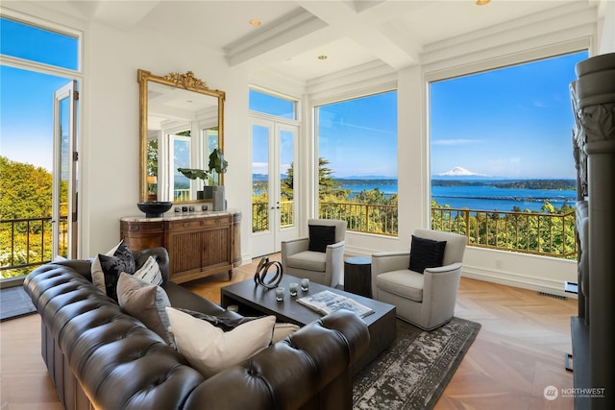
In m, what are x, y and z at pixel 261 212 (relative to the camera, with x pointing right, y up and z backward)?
(-0.85, -0.14, -5.68)

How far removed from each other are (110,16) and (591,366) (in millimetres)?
4595

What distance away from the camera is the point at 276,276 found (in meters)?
2.73

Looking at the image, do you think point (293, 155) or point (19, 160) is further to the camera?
point (293, 155)

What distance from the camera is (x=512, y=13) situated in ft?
11.9

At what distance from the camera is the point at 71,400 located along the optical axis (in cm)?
151

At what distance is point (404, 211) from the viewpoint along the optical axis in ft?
15.7

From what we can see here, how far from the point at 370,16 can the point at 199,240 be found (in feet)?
10.7

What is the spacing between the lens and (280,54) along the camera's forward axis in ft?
13.8

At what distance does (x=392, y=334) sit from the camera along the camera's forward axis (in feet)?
7.79

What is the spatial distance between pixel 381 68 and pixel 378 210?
254 cm

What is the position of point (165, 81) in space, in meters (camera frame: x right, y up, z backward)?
(-1.85, 1.62, -3.97)

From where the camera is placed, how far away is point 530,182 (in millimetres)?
4156

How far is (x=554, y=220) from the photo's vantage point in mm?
4039

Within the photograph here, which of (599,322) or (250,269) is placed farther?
(250,269)

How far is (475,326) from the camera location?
2.79 m

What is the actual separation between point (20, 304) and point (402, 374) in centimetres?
386

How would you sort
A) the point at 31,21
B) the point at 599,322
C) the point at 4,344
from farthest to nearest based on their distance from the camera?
the point at 31,21
the point at 4,344
the point at 599,322

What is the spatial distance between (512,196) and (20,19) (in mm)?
6233

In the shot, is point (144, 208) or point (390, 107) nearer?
point (144, 208)

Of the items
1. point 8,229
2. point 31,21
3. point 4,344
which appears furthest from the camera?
point 8,229

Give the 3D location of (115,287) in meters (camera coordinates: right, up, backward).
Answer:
(-1.19, -0.51, -1.88)

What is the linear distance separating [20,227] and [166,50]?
346 cm
